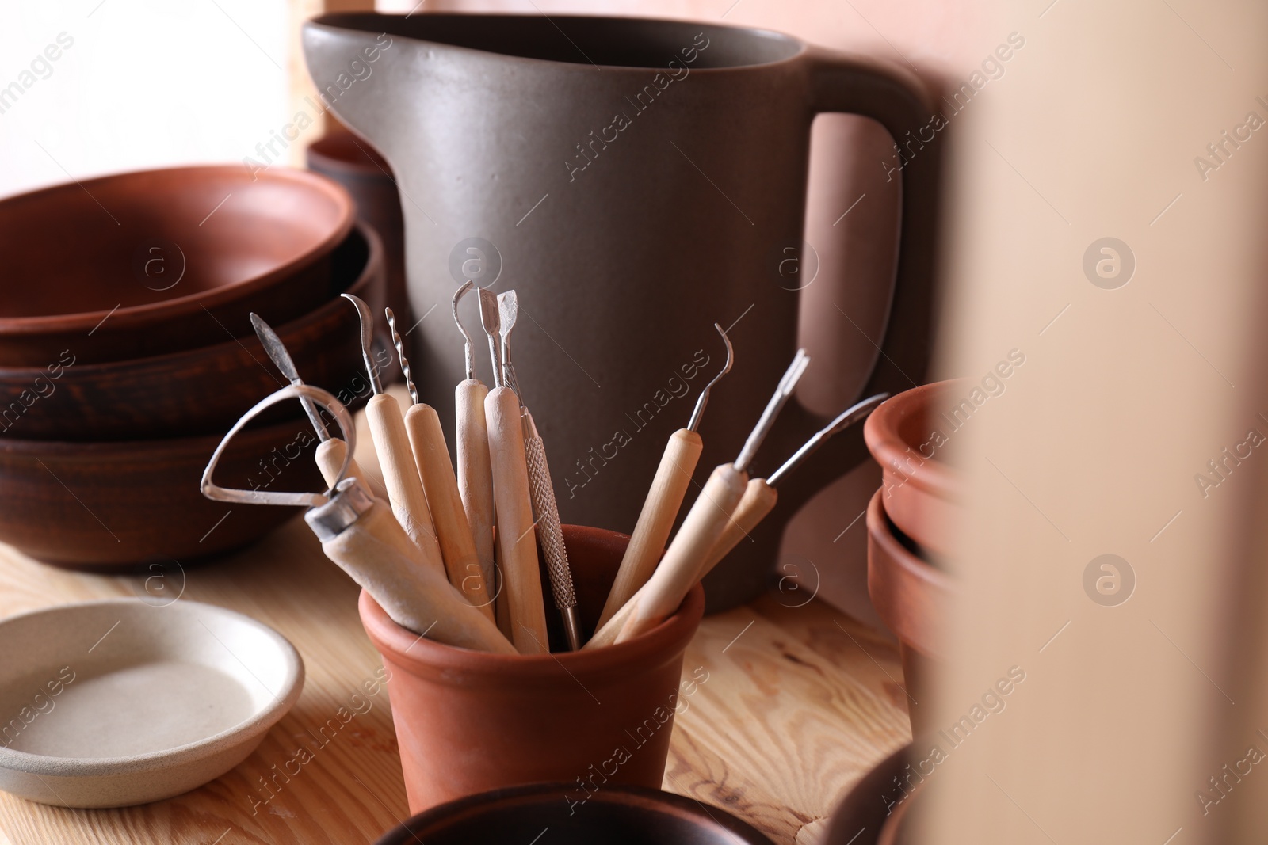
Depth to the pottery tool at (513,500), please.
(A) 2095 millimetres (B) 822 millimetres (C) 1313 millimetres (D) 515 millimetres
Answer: (D) 515 millimetres
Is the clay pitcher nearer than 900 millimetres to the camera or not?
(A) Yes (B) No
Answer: (A) Yes
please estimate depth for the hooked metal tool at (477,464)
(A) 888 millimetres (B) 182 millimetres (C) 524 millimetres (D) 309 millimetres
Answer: (C) 524 millimetres
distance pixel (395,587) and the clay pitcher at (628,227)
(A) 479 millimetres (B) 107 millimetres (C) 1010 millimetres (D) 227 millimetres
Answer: (D) 227 millimetres
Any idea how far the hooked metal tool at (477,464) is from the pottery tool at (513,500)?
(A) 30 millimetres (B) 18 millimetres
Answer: (B) 18 millimetres
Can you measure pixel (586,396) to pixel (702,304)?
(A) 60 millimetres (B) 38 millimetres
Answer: (A) 60 millimetres
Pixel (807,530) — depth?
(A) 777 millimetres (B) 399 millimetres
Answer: (A) 777 millimetres
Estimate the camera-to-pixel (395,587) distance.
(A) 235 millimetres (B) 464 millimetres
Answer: (B) 464 millimetres
